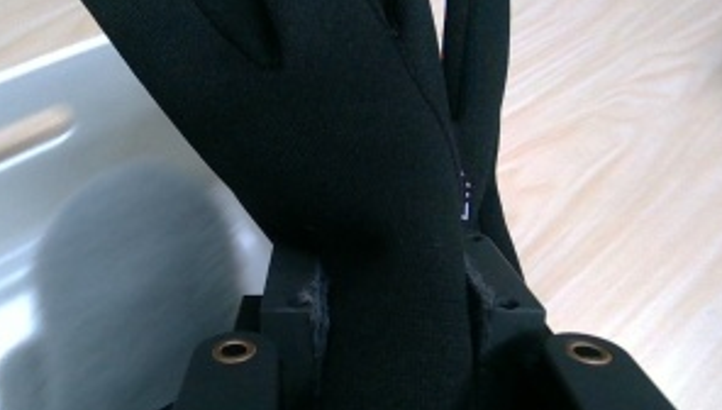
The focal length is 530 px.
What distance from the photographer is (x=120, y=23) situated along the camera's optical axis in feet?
0.273

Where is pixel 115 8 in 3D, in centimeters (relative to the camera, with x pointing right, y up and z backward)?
(-3.9, 3.1, -8.3)

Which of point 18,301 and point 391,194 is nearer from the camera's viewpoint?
point 391,194

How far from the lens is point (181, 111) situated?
0.287 ft

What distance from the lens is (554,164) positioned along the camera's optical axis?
35.2cm

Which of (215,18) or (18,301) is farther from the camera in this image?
(18,301)

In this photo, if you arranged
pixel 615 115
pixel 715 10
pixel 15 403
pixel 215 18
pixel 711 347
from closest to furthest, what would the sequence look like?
pixel 215 18, pixel 15 403, pixel 711 347, pixel 615 115, pixel 715 10

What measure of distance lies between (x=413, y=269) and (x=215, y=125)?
4.1 cm

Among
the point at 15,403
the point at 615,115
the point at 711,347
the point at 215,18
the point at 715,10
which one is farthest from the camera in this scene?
the point at 715,10

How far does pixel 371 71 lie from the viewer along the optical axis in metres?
0.089

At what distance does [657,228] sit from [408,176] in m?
0.314

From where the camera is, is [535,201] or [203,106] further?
[535,201]

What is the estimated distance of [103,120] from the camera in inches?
9.05

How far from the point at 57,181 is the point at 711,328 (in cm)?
36.7

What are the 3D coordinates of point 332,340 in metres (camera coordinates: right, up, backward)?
(-0.005, -0.022, -0.084)

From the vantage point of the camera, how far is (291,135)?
8.8 cm

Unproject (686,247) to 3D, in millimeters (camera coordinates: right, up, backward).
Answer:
(205, -28, -344)

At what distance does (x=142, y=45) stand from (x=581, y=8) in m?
0.430

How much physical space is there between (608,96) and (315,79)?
363 mm

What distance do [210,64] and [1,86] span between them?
14.4 centimetres

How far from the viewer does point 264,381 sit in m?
0.064

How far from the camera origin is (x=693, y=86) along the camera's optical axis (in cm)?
42.3

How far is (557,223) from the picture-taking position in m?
0.330
